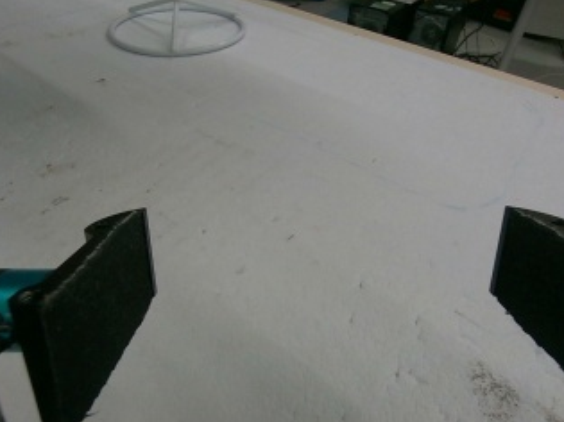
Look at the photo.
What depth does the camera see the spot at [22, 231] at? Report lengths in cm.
18.8 cm.
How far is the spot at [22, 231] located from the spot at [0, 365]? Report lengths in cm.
8.0 cm.
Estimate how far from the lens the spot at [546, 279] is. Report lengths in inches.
3.3 in.
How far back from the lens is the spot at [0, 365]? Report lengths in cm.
12.8 cm.
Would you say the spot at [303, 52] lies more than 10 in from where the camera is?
Yes.
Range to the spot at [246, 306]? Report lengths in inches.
6.4 in.
